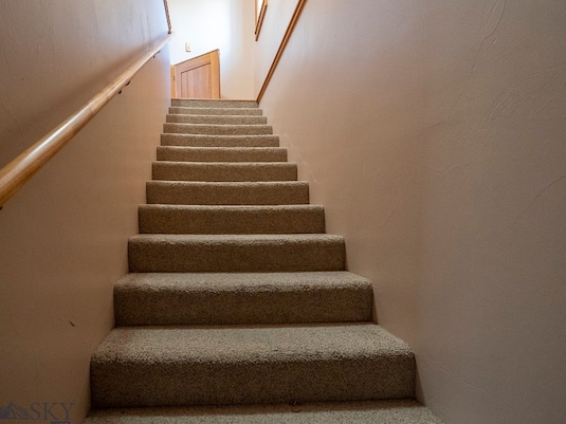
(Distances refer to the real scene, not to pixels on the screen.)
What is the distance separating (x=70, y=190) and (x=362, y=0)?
1363 millimetres

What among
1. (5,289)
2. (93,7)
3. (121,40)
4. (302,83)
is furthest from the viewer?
(302,83)

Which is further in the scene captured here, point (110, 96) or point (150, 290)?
point (150, 290)

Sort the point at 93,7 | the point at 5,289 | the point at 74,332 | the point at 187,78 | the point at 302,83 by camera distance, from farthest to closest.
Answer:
1. the point at 187,78
2. the point at 302,83
3. the point at 93,7
4. the point at 74,332
5. the point at 5,289

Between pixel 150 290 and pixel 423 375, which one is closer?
pixel 423 375

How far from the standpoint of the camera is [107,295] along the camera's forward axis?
4.22 ft

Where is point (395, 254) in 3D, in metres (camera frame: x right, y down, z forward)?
(0.39, 0.15, 1.28)

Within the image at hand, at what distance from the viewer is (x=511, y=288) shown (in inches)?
30.8

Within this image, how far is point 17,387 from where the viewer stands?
71cm

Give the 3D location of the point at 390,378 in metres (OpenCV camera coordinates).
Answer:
(0.34, 0.53, 1.17)

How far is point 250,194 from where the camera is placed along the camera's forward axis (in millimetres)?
2199

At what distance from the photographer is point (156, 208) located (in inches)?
75.0

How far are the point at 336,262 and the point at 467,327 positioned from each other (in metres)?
0.84

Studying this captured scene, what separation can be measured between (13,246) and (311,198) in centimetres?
168

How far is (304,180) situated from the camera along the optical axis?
239 centimetres

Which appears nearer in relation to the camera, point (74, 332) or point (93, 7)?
point (74, 332)

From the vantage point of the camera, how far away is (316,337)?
128cm

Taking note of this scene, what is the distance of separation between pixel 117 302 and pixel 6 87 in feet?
2.95

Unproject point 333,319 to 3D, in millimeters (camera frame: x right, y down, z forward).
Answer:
(201, 427, 1453)

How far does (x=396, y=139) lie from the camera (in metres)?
1.27

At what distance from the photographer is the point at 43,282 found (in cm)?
83

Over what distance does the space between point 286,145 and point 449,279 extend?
206cm

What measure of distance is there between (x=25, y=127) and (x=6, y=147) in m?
0.08
